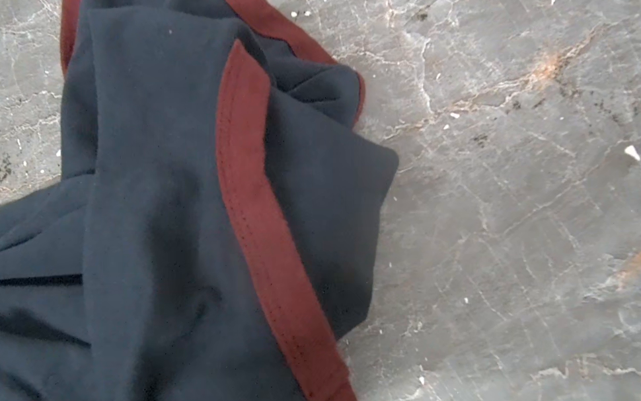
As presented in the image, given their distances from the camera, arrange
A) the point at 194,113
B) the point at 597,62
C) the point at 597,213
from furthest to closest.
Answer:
1. the point at 597,62
2. the point at 597,213
3. the point at 194,113

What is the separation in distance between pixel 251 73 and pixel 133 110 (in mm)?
50

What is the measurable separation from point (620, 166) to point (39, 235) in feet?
0.93

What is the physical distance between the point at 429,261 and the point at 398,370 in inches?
2.02

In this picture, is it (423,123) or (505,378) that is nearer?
(505,378)

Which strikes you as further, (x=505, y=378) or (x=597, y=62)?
(x=597, y=62)

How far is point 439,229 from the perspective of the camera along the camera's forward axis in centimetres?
22.1

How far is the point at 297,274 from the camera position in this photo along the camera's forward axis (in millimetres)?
169

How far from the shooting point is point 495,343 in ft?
0.67

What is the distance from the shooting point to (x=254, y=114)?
0.587 ft

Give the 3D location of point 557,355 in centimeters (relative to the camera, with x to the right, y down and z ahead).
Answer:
(10.9, 6.8, 20.1)

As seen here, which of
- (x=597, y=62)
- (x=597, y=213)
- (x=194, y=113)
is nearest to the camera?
(x=194, y=113)

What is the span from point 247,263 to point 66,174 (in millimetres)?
120

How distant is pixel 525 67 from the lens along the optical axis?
0.24 m

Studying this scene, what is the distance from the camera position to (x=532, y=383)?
19.8 centimetres

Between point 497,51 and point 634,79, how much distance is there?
0.07 meters

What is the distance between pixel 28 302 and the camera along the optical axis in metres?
0.20

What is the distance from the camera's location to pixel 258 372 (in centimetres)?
16.5

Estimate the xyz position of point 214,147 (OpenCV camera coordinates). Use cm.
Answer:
(-4.2, -1.8, 17.9)

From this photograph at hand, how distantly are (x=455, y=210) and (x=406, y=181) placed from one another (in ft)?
0.09

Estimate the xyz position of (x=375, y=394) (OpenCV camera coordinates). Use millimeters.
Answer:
(26, 86, 200)

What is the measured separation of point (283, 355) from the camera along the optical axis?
16.8 centimetres

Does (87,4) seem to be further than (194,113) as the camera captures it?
Yes
